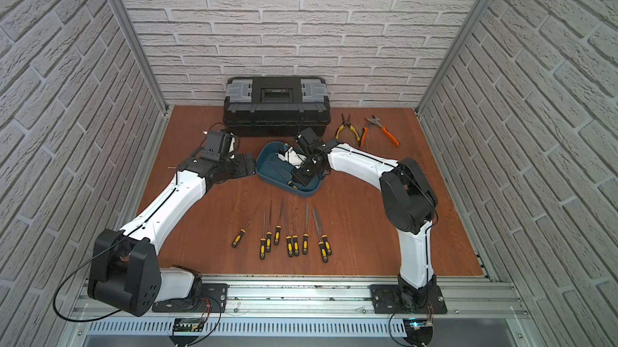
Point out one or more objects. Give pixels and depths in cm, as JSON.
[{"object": "file tool six", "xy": [295, 252], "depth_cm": 82.4}, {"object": "file tool five", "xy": [290, 244], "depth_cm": 84.2}, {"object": "file tool three", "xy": [268, 234], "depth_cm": 86.2}, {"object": "file tool four", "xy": [279, 227], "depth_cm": 88.0}, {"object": "file tool two", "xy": [263, 241], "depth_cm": 85.2}, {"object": "aluminium base rail", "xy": [249, 297], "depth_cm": 76.8}]
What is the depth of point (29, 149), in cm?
59.1
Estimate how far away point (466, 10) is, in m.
0.922
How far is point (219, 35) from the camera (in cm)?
100.2
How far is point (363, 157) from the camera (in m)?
0.632
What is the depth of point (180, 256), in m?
0.831
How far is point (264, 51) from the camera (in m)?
1.050
